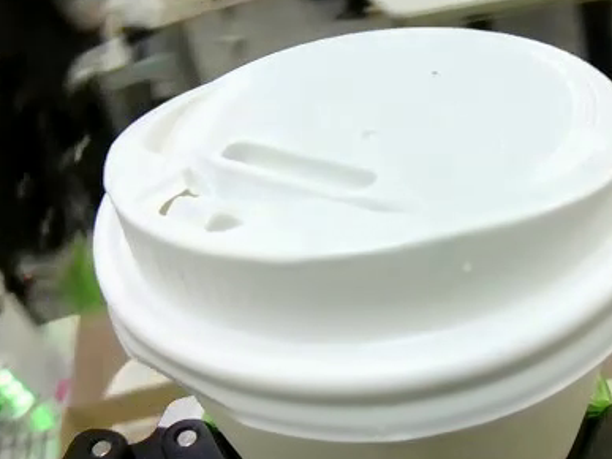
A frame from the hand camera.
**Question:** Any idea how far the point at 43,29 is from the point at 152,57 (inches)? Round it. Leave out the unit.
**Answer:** 76

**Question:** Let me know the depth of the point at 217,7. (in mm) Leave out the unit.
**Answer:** 1868

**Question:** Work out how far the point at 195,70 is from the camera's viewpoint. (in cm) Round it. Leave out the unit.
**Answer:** 219

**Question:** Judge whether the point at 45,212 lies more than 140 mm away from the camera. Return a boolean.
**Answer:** True

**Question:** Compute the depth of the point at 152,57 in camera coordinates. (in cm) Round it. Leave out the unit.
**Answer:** 204

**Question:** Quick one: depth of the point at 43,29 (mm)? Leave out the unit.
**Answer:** 230

